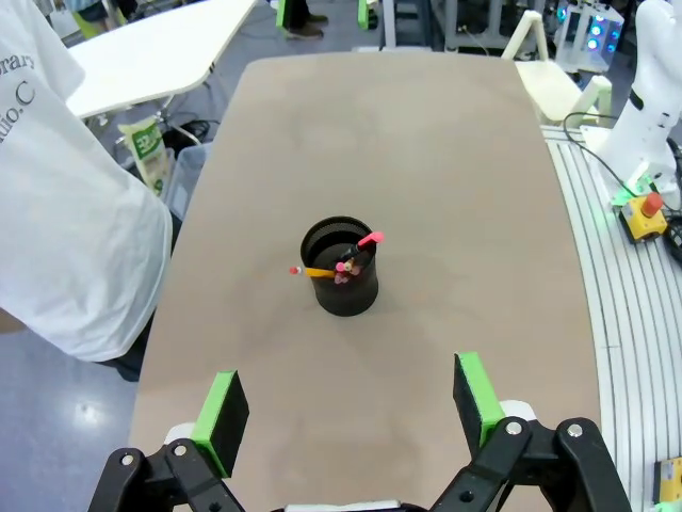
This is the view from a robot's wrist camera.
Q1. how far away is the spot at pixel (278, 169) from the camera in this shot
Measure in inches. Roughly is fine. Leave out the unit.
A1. 24

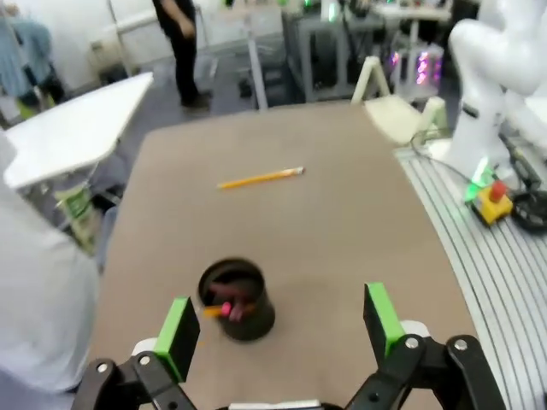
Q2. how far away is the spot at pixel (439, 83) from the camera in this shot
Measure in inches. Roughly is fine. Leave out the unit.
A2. 108

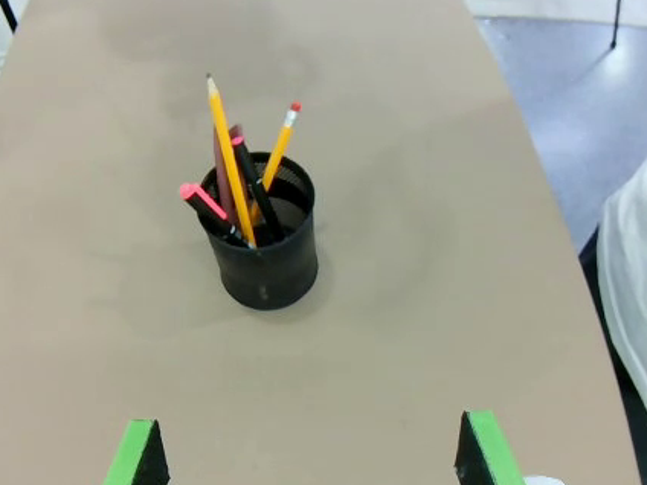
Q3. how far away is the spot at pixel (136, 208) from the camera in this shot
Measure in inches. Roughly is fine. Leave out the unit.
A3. 19

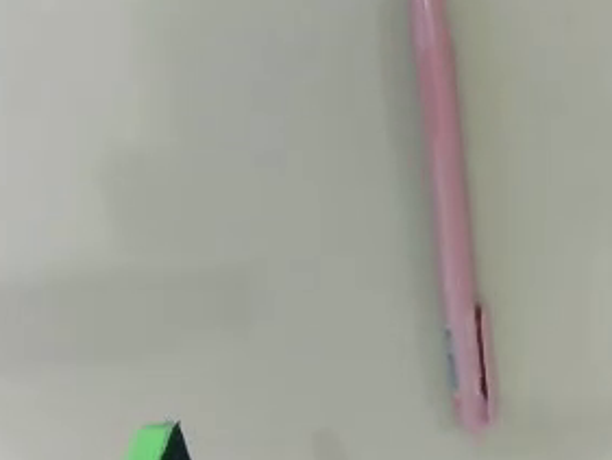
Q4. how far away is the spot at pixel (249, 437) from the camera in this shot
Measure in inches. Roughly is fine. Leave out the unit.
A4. 10

